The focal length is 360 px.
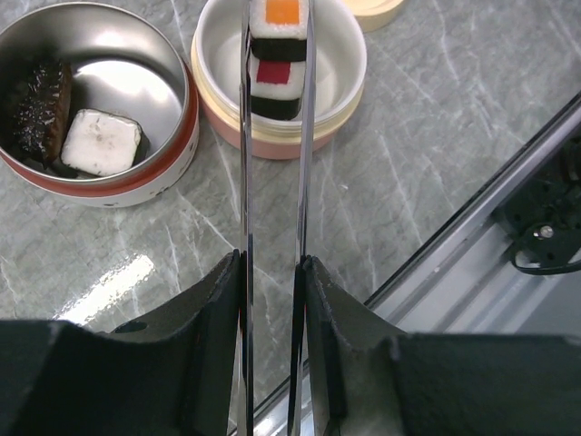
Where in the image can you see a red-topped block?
(274,76)

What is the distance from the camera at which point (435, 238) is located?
27.9cm

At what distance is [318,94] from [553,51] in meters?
0.253

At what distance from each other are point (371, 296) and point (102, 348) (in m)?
0.239

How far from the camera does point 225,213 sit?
0.252m

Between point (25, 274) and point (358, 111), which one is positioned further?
point (358, 111)

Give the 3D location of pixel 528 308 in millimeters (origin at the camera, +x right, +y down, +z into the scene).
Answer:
(191, 70, 281)

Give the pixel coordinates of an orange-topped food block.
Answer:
(280, 19)

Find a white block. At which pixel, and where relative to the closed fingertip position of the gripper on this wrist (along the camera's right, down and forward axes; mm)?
(98,141), offset (-110, -66, 66)

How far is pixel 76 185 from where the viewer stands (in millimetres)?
189

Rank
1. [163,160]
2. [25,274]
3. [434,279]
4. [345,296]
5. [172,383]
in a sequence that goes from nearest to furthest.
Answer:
[172,383] → [345,296] → [163,160] → [25,274] → [434,279]

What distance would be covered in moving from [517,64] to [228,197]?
296 mm

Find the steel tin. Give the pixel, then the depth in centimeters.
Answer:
[185,109], 20.2 centimeters

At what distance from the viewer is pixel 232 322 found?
0.108 m

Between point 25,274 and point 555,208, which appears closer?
point 25,274

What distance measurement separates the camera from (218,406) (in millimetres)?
89

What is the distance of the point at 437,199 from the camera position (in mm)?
285

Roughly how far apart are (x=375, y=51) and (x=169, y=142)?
20.1 centimetres

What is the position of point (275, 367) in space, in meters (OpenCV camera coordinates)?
(-0.009, 0.099, 0.239)

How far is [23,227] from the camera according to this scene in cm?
22.8

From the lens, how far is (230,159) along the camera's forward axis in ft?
0.854
